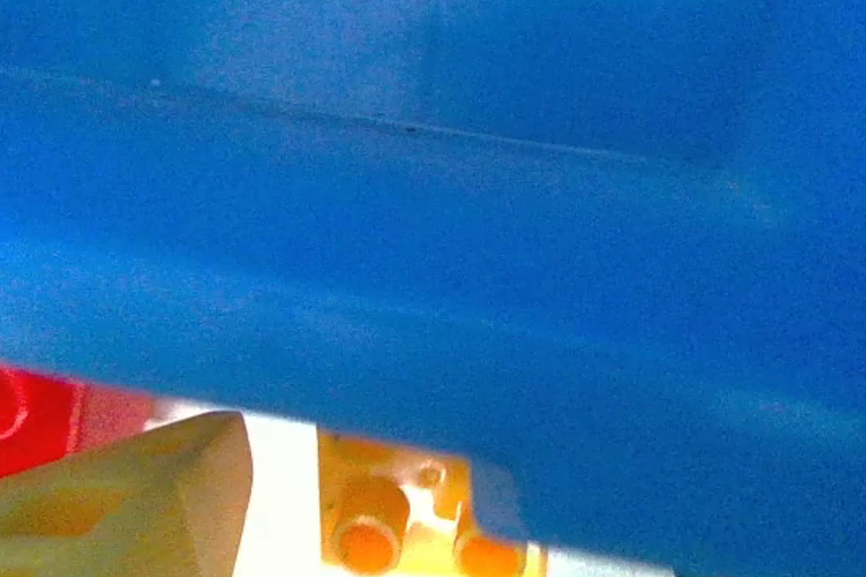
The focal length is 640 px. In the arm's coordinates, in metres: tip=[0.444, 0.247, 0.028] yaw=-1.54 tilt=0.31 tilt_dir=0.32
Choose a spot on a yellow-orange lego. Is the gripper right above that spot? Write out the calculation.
Yellow-orange lego: at (417, 527)
Going straight down, the gripper lands at: (451, 444)
Gap right in the picture ≈ -0.004 m
Gap up in the picture ≈ -0.009 m
Picture right, in the arm's axes = (cos(yaw), sin(yaw)) = (cos(-1.54), sin(-1.54)) = (0.031, -1.000)
Picture up, in the arm's axes = (-sin(yaw), cos(yaw)) = (1.000, 0.031)
Move = gap right × picture right + gap up × picture up = -0.004 × (0.031, -1.000) + (-0.009) × (1.000, 0.031) = (-0.009, 0.004) m
Goal = tip + move = (0.444, 0.247) + (-0.009, 0.004) = (0.435, 0.251) m
Length of the move = √((-0.009)² + 0.004²) = 0.010 m
Lined up (within 0.02 m)? 0.010 < 0.02, so yes
